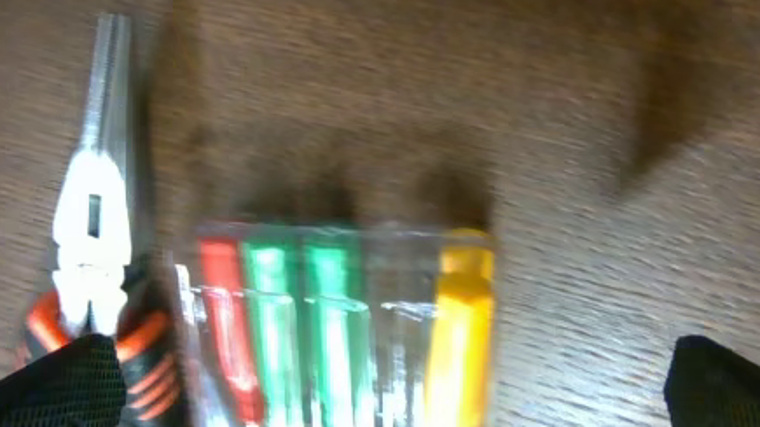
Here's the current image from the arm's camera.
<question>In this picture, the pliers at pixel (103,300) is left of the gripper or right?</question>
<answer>That's left.</answer>
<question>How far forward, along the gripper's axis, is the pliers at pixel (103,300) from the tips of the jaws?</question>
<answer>The pliers at pixel (103,300): 40 mm.</answer>
